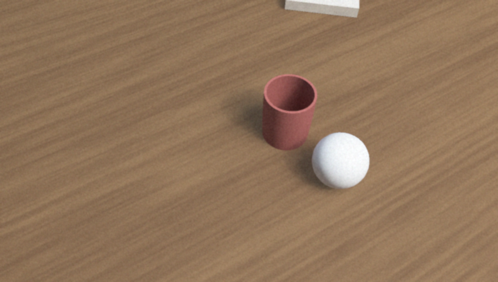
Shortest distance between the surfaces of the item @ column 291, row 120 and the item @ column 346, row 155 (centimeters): 1.5
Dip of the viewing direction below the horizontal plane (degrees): 53
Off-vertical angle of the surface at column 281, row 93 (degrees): 1
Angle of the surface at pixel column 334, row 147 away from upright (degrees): 67
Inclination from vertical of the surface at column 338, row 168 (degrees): 38
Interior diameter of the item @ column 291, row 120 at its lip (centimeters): 3.4
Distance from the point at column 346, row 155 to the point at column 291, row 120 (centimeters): 4.5
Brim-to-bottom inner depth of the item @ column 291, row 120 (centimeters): 4.0
